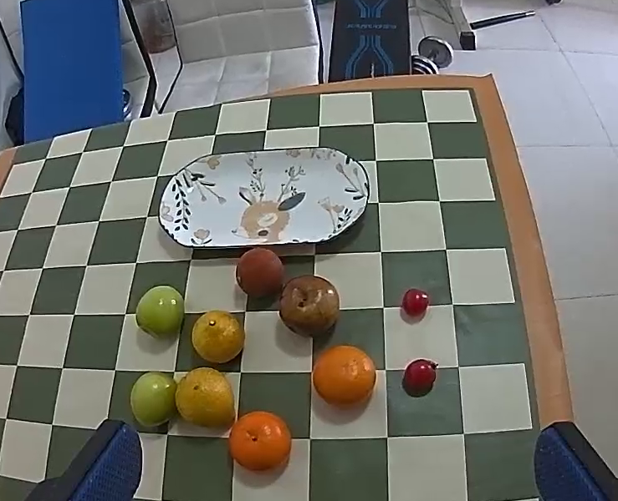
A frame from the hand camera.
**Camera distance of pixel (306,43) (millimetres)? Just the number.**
1361

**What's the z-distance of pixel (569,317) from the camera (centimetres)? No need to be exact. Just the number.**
129

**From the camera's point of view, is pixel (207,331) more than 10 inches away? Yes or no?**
yes

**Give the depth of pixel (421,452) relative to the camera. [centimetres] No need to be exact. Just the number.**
49

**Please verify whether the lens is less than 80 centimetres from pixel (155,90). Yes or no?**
no

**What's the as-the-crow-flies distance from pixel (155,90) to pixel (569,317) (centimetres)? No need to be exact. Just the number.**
135

